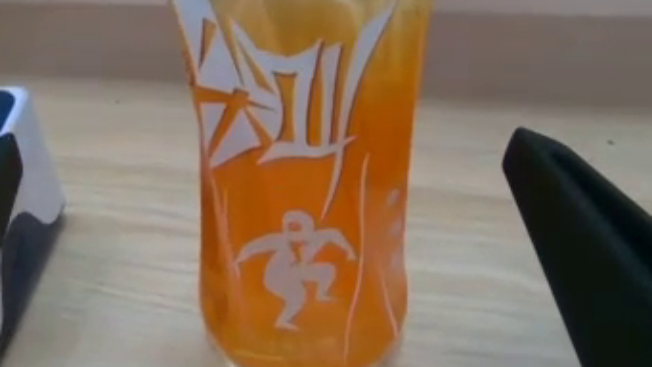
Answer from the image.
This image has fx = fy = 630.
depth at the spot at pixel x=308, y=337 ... 7.4 inches
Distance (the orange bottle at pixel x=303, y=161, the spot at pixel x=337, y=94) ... 0.8 inches
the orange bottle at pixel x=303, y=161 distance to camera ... 6.0 inches
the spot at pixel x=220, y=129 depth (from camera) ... 6.0 inches
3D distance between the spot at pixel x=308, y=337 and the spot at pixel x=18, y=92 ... 6.3 inches
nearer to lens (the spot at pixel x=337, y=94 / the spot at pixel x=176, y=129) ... the spot at pixel x=337, y=94
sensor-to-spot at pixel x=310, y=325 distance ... 7.3 inches
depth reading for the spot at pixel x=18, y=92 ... 9.6 inches
